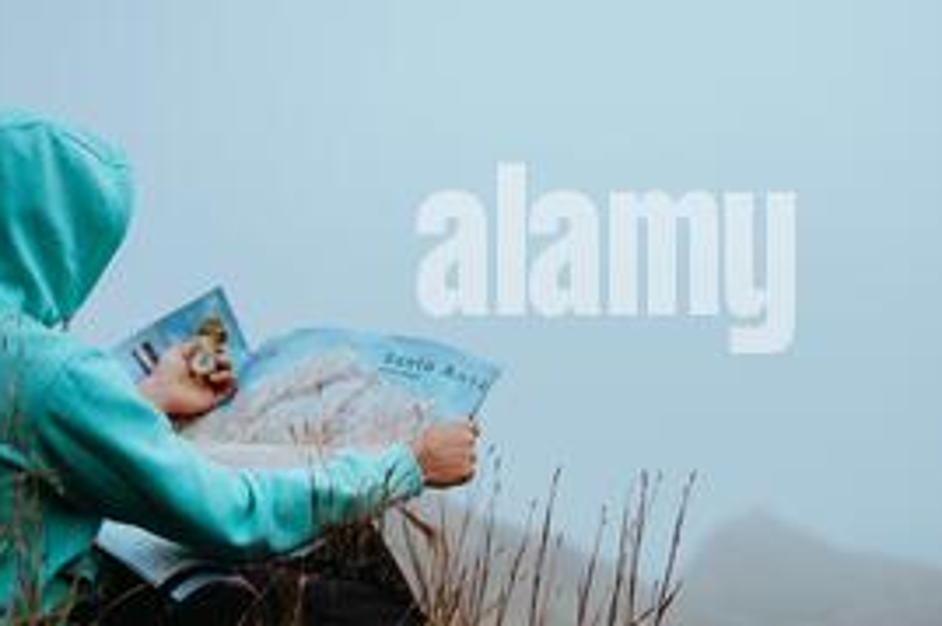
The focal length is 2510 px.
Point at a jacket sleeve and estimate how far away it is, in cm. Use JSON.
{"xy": [190, 484], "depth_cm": 319.4}
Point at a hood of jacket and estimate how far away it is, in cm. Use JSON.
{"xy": [29, 211], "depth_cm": 335.8}
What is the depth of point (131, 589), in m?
3.418
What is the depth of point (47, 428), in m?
3.245
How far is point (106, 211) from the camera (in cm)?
342.3
